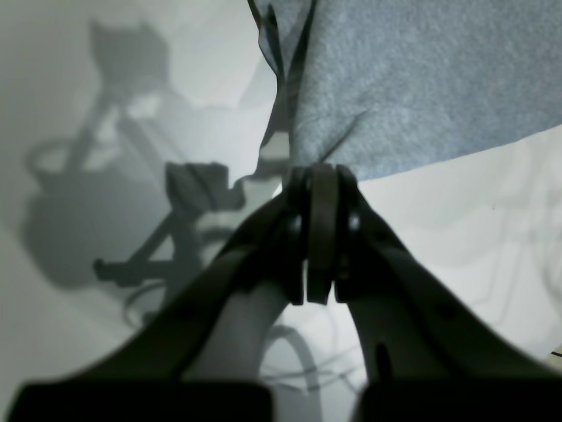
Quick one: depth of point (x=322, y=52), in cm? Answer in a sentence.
Seen from the camera, point (x=322, y=52) lies at a depth of 20.3 centimetres.
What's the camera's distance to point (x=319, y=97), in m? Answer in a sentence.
The range from the camera to point (x=319, y=97) is 0.201 metres.
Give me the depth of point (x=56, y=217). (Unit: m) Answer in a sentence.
The range from the camera to point (x=56, y=217) is 0.234 metres.
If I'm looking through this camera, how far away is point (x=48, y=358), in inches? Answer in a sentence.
Point (x=48, y=358) lies at roughly 10.0 inches from the camera.
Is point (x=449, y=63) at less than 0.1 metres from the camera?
No
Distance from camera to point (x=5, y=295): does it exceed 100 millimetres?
Yes
